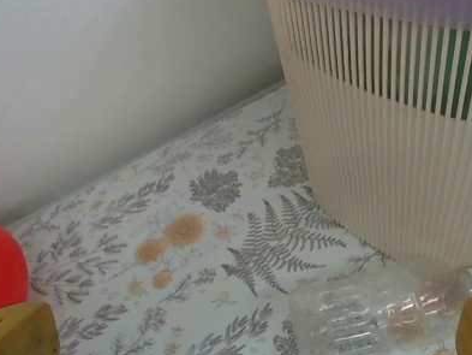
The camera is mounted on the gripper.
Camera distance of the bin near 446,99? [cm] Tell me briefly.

Close to 26.3 centimetres.

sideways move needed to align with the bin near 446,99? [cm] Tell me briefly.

10.7 centimetres to the right, approximately.

